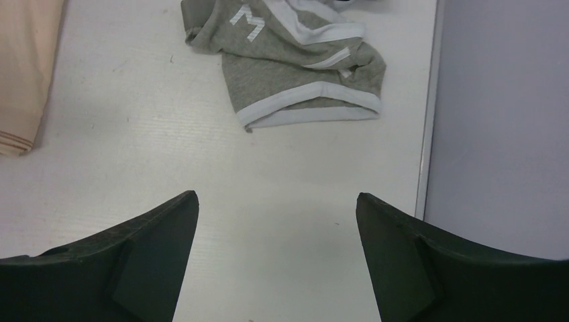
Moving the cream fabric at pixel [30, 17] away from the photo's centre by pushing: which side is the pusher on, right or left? Right.
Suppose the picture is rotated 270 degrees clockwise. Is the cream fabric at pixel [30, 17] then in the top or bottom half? Bottom.
